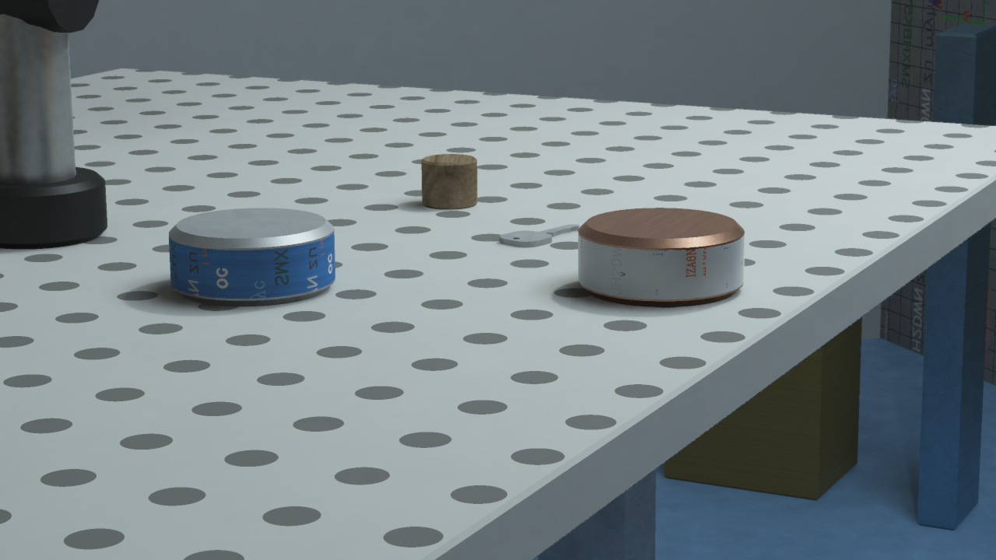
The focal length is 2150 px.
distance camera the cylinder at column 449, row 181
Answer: about 4.3 feet
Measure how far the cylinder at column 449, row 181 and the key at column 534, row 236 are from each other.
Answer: about 0.4 feet
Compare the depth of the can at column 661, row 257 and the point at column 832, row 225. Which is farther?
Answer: the point at column 832, row 225
